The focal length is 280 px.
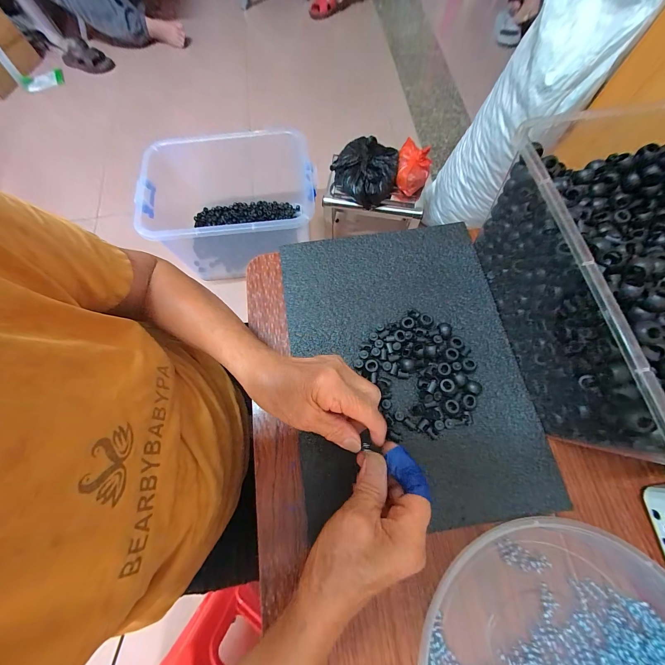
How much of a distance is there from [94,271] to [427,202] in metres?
1.04

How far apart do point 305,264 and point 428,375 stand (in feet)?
0.65

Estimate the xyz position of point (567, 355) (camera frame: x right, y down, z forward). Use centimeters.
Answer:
(20.3, 2.0, 24.2)

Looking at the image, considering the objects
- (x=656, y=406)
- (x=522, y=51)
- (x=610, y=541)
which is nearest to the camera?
(x=656, y=406)

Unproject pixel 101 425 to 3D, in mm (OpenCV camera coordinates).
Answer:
(-170, 69, 206)

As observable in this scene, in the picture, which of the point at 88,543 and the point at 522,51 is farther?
the point at 522,51

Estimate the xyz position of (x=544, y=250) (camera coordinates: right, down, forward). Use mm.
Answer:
(191, -74, 252)

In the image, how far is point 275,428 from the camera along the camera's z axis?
0.973 feet

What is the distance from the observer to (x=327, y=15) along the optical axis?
164.4 cm

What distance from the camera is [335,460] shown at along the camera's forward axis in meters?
0.29

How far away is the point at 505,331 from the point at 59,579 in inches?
16.76

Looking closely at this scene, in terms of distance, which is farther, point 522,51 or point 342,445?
point 522,51

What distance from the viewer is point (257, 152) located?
0.94 m

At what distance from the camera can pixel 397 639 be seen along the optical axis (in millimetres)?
245

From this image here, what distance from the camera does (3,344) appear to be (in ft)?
0.53

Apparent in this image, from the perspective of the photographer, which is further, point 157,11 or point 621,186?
point 157,11

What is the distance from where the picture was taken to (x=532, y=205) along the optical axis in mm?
255

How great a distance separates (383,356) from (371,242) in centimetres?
15.5

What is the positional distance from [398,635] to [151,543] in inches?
8.95

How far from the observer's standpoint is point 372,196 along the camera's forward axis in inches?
30.01

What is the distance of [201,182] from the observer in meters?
1.10

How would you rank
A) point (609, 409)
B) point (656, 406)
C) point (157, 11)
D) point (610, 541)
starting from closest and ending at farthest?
point (656, 406), point (609, 409), point (610, 541), point (157, 11)
